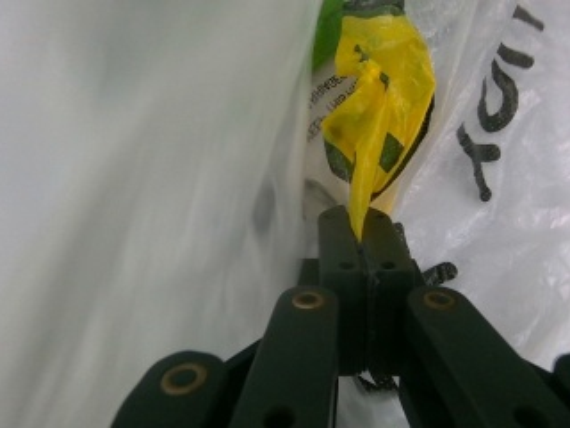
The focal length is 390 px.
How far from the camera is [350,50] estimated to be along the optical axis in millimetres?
110

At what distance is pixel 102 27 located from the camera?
0.127 metres

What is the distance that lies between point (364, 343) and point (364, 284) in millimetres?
13

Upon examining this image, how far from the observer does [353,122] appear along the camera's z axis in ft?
0.355

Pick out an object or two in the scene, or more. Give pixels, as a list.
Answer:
- printed letters (494, 115)

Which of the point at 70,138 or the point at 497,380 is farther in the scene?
the point at 70,138

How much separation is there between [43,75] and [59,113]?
1.3cm

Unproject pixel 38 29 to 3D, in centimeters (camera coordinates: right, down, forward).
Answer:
(-7.6, -5.7, 12.4)

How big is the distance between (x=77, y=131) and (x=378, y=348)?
106 millimetres

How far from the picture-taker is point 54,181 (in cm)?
11.5

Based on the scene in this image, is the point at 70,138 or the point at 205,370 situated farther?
the point at 70,138

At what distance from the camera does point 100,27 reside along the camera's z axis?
12.7 centimetres

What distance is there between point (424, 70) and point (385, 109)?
1.6cm

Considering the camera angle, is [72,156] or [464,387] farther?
[72,156]

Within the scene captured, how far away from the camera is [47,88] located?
12.1 centimetres

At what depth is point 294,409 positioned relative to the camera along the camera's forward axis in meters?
0.051

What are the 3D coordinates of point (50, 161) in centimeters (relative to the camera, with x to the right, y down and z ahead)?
(-6.7, -1.5, 11.6)

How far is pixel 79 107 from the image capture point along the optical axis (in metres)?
0.122
